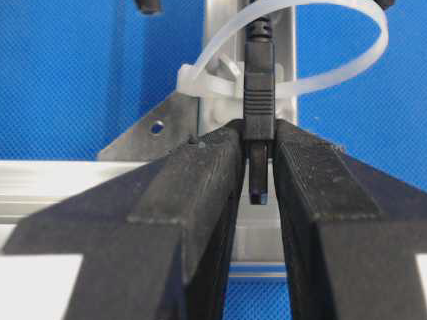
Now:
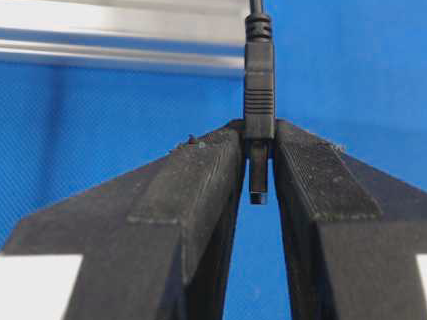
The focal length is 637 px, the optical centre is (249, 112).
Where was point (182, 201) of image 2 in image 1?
on the gripper
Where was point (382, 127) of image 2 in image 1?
out of view
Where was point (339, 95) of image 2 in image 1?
hidden
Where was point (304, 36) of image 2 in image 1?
hidden
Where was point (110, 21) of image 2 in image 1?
hidden
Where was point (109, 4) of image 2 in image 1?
hidden
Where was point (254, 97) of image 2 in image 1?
moved
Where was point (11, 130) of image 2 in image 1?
out of view
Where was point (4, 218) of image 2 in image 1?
out of view
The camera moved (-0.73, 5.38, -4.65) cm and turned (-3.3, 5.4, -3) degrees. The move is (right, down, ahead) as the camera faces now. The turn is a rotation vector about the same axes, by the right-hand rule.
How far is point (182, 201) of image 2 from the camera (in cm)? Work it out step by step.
In image 1: it moves with the camera, so can't triangulate
Depth by eye: about 8.7 cm
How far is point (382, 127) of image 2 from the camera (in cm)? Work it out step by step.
In image 1: out of view, so can't triangulate
Depth by eye: about 24.3 cm
